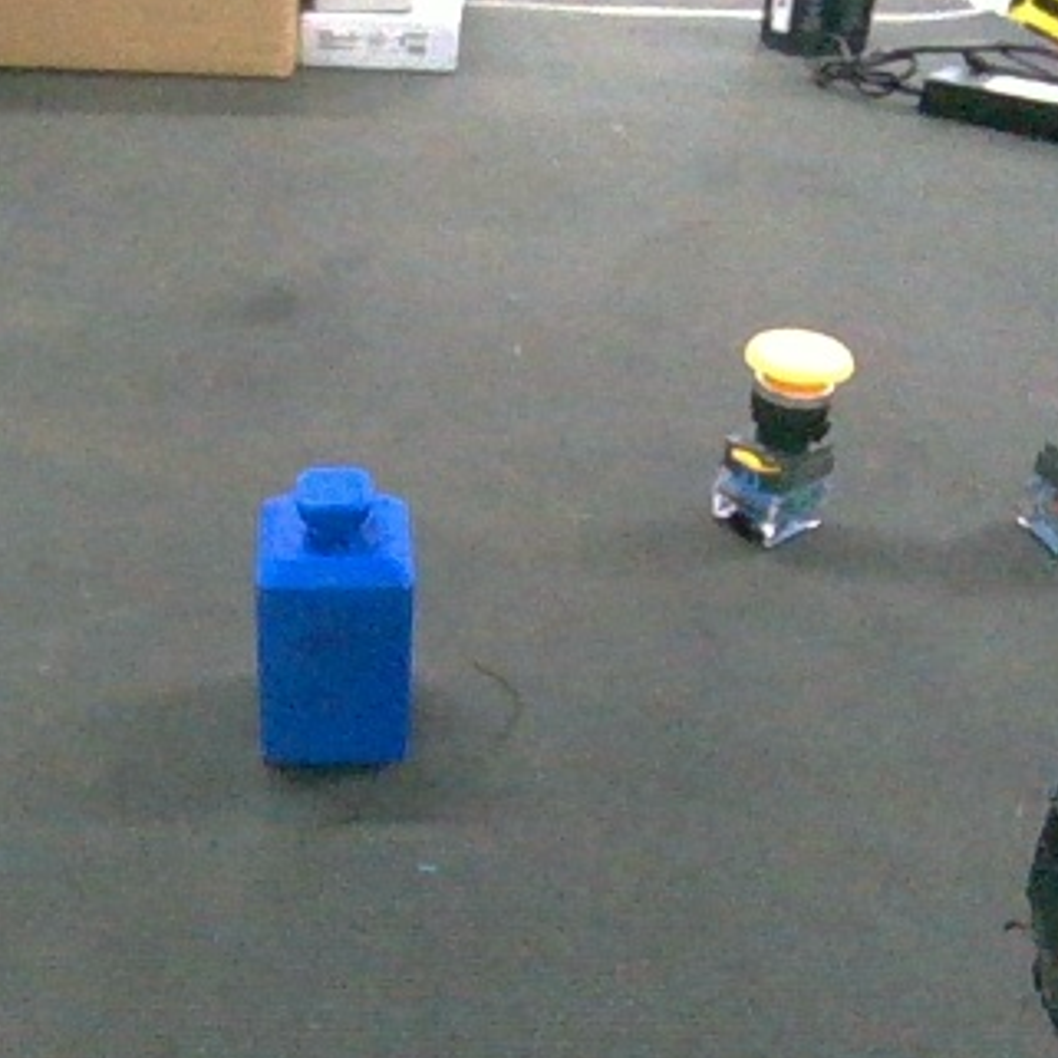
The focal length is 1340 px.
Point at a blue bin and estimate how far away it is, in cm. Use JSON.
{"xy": [331, 538], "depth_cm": 39.3}
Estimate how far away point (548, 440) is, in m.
0.61
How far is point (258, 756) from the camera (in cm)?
42.2
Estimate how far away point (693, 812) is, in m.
0.41
